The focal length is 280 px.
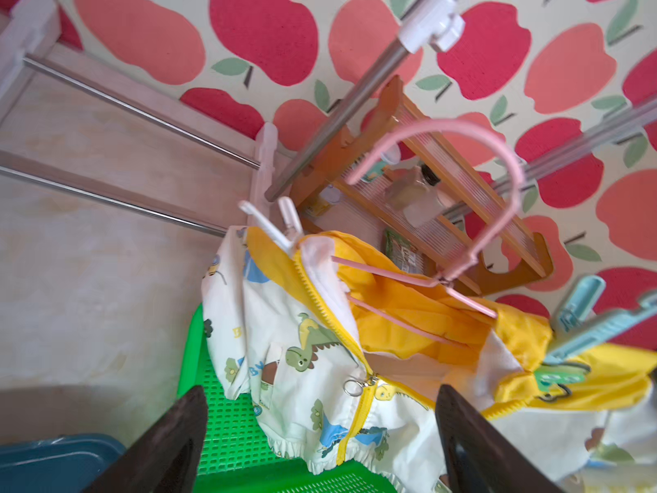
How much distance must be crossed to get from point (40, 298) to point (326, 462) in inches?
14.66

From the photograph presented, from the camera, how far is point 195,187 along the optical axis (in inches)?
18.66

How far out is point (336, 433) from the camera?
0.964ft

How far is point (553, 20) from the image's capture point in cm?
46.7

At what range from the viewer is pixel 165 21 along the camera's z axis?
0.421 metres

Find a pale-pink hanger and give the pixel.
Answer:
[516,183]

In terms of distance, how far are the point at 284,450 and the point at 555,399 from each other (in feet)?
0.977

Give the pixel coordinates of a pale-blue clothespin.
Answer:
[599,325]

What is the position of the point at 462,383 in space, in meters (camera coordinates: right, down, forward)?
(0.098, 0.094, 0.206)

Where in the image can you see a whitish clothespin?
(288, 215)

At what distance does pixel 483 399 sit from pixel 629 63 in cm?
71.6

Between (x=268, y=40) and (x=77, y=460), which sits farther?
(x=268, y=40)

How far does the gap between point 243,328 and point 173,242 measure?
0.195 m

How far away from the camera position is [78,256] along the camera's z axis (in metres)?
0.340

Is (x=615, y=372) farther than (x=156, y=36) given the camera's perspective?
No

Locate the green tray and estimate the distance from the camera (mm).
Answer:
(227, 422), 381 mm

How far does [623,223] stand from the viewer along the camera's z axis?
0.595m

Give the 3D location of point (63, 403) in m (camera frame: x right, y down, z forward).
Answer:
(-0.285, 0.158, 0.292)

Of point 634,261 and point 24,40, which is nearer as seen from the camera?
point 24,40

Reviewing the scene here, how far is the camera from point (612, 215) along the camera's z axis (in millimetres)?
611

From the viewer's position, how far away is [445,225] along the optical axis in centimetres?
69.0
